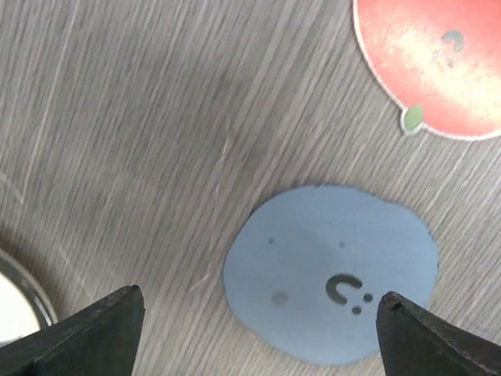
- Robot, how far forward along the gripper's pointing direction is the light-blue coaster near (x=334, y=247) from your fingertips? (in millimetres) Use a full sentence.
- The fingertips would draw level with the light-blue coaster near (x=334, y=247) after a forward move of 37 millimetres.
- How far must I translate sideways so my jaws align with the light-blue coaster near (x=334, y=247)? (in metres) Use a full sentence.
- Relative to the jaws, the side-to-side position of the light-blue coaster near (x=334, y=247) is 0.031 metres right.
